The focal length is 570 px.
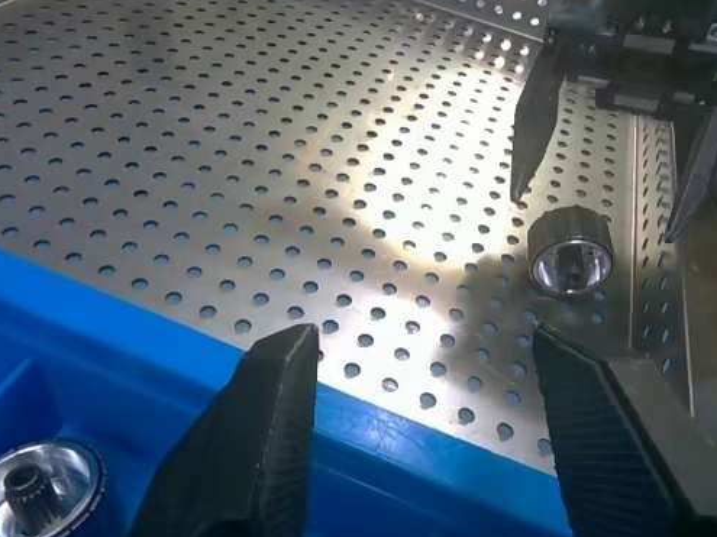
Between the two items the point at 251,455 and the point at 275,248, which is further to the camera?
the point at 275,248

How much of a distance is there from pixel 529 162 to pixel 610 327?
8.4 centimetres

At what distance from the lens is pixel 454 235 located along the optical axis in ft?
0.917

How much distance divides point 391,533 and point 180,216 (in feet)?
0.572

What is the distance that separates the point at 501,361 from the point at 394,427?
11.3cm

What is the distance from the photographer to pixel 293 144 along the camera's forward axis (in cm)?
31.1

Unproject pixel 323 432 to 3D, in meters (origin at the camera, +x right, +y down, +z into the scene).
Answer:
(-0.008, 0.036, 0.124)

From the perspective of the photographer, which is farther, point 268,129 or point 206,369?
point 268,129

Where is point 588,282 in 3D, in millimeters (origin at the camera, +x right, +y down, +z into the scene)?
(104, 7, 254)

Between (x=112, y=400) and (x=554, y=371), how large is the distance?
0.111 meters

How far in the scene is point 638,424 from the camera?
0.067 m

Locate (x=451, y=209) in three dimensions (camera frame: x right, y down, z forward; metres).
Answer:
(0.048, -0.030, 0.294)

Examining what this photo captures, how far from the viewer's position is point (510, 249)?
0.916ft

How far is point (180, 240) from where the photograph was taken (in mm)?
250

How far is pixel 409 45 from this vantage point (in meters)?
0.421

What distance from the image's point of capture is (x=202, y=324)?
0.716 ft

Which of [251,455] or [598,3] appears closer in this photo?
[251,455]

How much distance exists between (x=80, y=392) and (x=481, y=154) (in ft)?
0.850

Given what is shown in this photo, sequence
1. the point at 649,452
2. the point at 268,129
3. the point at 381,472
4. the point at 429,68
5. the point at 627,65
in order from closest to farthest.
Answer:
the point at 649,452
the point at 381,472
the point at 627,65
the point at 268,129
the point at 429,68

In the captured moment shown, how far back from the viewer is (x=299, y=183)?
292 mm

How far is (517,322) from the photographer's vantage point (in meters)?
0.246

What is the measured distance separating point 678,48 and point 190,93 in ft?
0.811

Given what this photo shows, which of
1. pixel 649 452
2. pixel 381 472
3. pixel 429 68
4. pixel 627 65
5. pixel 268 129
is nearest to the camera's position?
pixel 649 452
